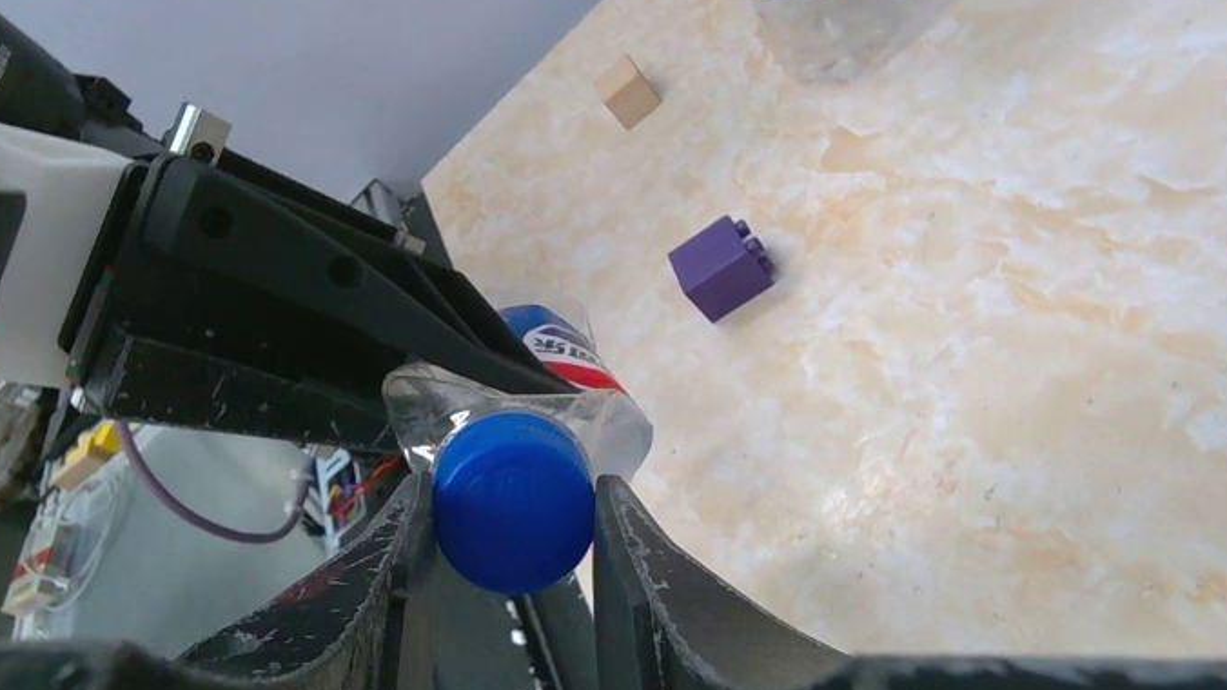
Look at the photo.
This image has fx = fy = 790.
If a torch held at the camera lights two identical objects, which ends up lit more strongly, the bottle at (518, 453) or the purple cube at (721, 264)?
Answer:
the bottle
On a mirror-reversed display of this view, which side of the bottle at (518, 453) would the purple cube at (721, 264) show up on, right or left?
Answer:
left
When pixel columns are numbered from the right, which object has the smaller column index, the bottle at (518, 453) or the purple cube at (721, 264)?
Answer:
the purple cube
